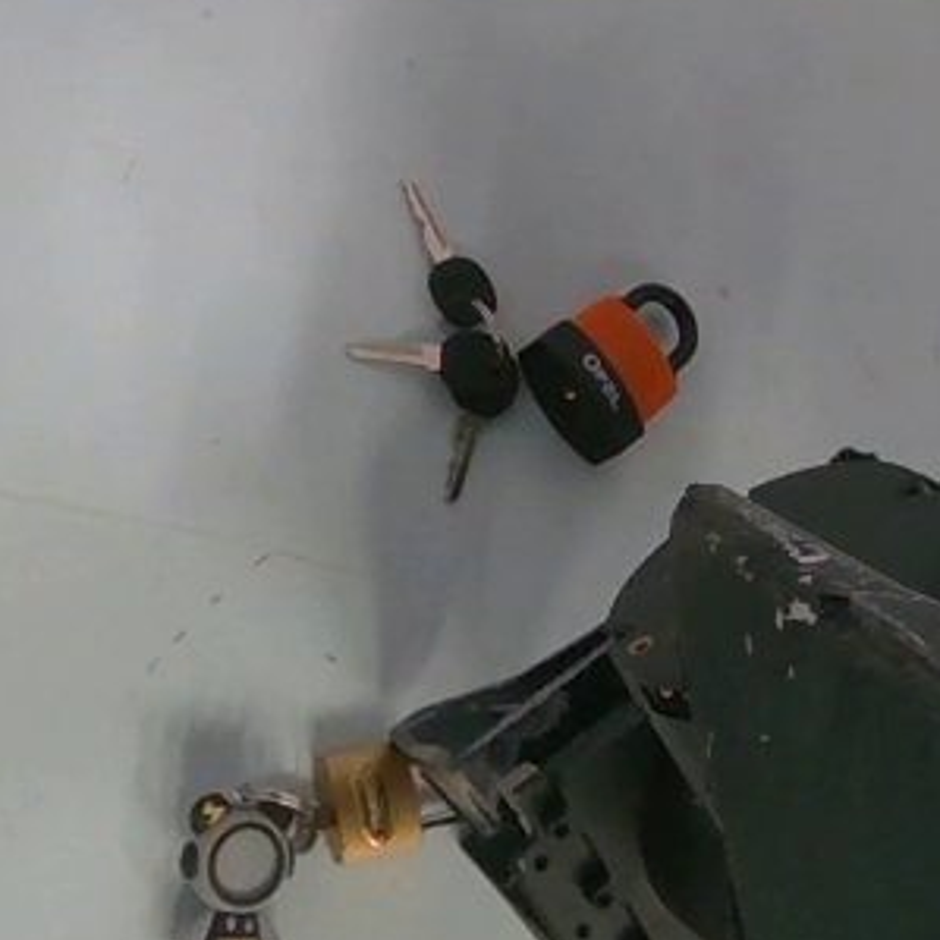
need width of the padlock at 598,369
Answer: 41 mm wide.
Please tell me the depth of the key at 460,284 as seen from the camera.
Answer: The key at 460,284 sits about 449 mm away.
